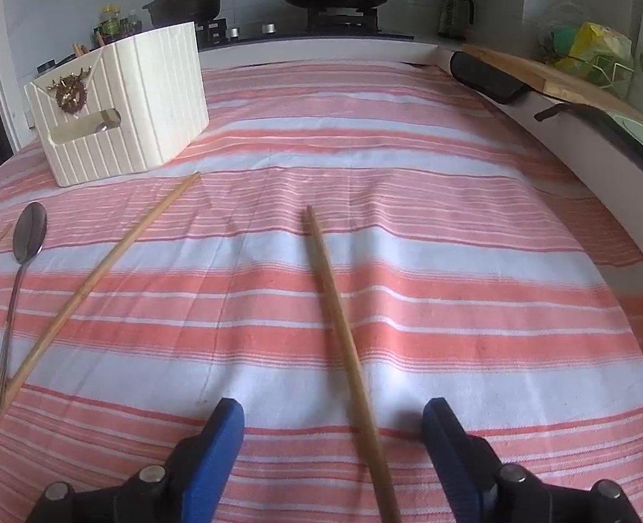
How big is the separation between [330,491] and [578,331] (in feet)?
0.441

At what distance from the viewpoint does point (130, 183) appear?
0.262 m

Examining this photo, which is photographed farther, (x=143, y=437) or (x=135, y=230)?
(x=135, y=230)

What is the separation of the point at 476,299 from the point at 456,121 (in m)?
0.269

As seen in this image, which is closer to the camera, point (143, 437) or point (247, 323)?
point (143, 437)

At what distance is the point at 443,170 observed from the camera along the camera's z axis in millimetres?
249

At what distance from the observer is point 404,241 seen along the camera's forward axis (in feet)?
0.600

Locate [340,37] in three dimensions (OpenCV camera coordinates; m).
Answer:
(0.036, -0.475, 0.628)

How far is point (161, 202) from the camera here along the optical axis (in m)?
0.228

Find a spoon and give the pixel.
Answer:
(19, 282)

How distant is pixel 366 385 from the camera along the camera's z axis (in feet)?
0.395

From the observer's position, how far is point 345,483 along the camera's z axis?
93 millimetres

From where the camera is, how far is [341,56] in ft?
2.044

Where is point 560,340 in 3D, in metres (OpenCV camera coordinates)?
(0.109, 0.032, 0.130)

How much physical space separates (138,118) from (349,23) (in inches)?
29.33

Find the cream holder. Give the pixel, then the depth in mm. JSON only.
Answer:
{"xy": [133, 111], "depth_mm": 241}

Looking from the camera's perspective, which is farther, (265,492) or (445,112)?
(445,112)

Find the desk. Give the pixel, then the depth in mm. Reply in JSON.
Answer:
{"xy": [509, 271], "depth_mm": 166}

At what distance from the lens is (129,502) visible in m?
0.055

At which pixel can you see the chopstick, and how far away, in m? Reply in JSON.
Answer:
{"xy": [349, 351], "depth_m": 0.131}

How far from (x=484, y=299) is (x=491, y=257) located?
0.110ft
